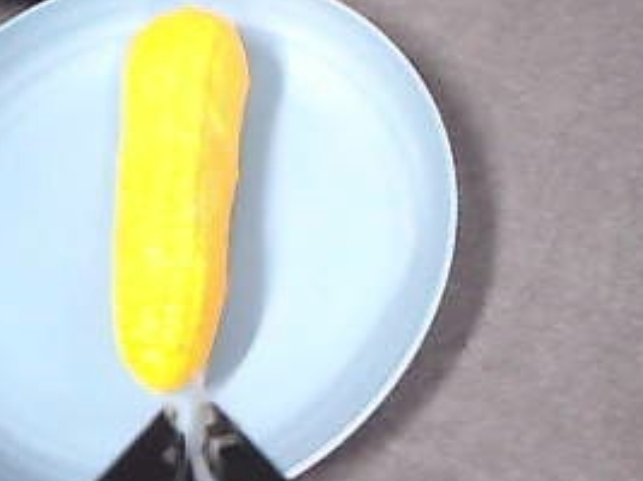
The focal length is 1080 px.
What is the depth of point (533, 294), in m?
0.334
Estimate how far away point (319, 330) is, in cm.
33.9
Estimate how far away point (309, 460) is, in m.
0.307
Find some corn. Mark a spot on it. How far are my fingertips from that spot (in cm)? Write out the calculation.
Where the fingertips would meet: pixel (191, 434), depth ≈ 13.4 cm
Corn: pixel (186, 66), depth ≈ 35.5 cm
Ahead = object depth - fingertip depth = 35.5 - 13.4 = 22.1 cm
Right of the fingertips ≈ -0.2 cm
Down from the fingertips ≈ -7.8 cm
Total distance = sqrt(ahead^2 + right^2 + down^2) = sqrt(22.1^2 + (-0.2)^2 + (-7.8)^2) = 23.4 cm
